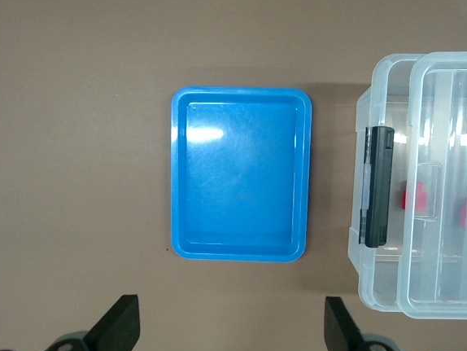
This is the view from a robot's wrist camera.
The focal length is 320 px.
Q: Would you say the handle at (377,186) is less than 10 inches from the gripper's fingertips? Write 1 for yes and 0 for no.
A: 0
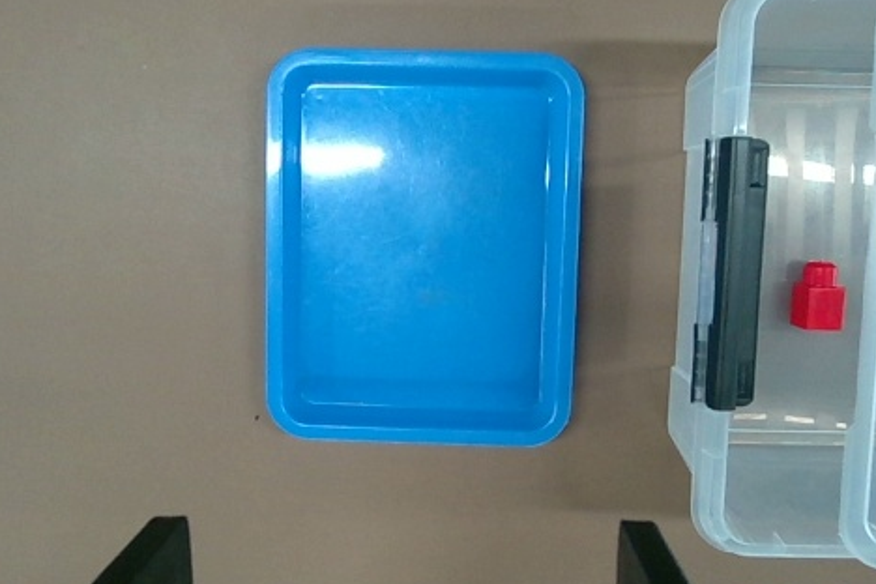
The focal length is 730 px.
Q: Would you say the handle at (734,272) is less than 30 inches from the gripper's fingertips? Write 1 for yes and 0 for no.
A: 1
